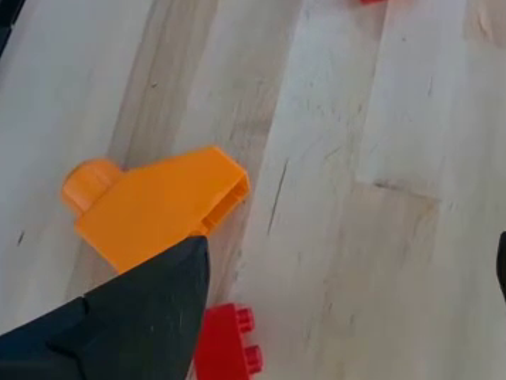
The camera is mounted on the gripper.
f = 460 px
For horizontal centring in the photo, must the orange wedge-shaped block at (160, 203) travel left or right? Format: JSON -> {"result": "right"}
Horizontally, is the gripper to the left or right of the small red block at (227, 362) in the frame? Format: JSON -> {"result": "right"}
With the orange wedge-shaped block at (160, 203) as the fixed target, is the small red block at (227, 362) moved down or up in the image? Format: JSON -> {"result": "up"}
